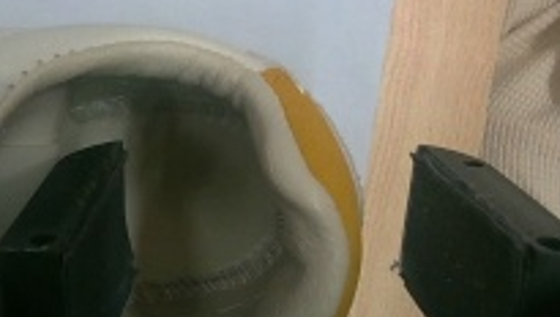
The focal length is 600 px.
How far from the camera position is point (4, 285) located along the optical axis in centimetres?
6.4

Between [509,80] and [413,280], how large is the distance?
16.2cm

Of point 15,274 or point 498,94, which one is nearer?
point 15,274

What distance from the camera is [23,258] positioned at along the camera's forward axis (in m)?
0.064

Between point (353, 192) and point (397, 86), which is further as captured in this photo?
point (397, 86)

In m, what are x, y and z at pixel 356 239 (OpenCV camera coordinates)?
(0.010, 0.011, 0.080)

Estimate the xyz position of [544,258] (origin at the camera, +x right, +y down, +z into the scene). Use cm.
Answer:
(3.2, 1.2, 7.5)

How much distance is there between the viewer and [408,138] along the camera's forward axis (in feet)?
0.586

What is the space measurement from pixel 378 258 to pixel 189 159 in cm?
8.1

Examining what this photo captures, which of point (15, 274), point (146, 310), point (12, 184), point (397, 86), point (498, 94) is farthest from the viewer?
point (498, 94)

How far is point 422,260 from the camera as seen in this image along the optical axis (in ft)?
0.334

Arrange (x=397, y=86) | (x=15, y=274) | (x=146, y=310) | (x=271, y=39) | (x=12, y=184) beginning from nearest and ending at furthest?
(x=15, y=274), (x=12, y=184), (x=146, y=310), (x=271, y=39), (x=397, y=86)

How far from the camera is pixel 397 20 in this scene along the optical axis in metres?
0.176

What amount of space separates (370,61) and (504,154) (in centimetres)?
10.7

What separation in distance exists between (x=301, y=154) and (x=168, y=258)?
0.182ft

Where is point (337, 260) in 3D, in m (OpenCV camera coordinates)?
(0.007, 0.013, 0.077)

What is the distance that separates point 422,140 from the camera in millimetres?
180

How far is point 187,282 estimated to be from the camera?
0.122 metres

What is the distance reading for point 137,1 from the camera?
0.136m

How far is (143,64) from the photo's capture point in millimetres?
71

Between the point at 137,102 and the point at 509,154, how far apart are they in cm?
17.4

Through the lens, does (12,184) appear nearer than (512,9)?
Yes
